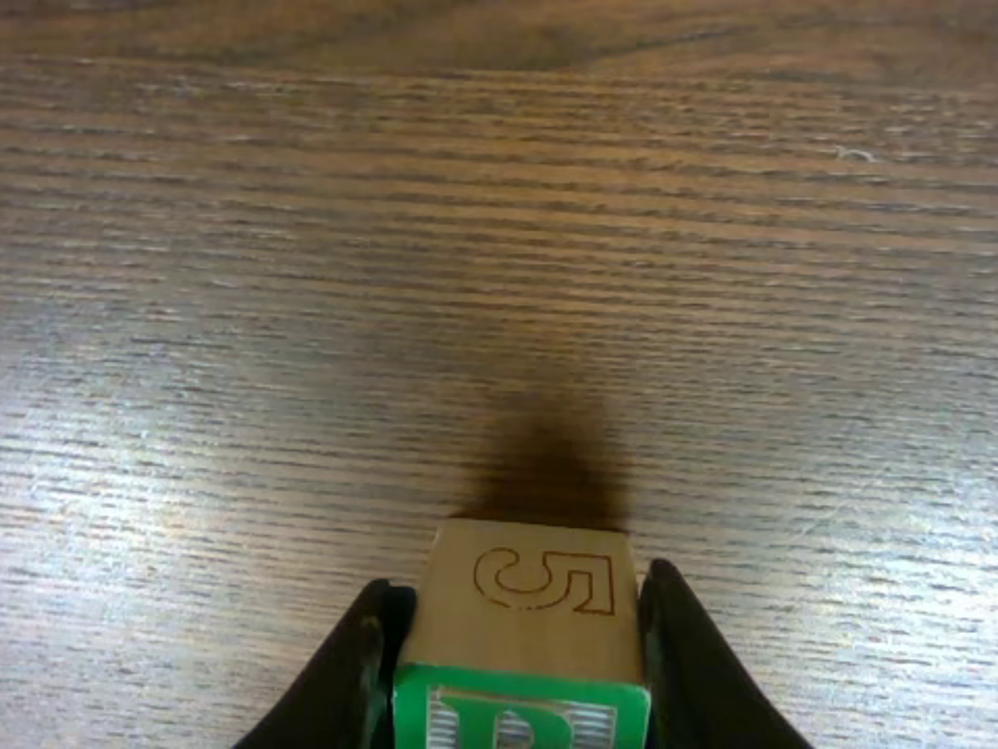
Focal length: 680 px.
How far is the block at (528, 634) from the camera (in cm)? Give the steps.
True span ~ 2.7 cm
Opposite edges: (410, 634), (637, 634)
Span in pixels = 637 - 410 = 227 px
Distance = focal length * true span / span in pixels = 680 * 2.7 / 227 = 8.1 cm
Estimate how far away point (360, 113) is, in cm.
8.9
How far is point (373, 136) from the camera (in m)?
0.090
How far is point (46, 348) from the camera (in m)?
0.106
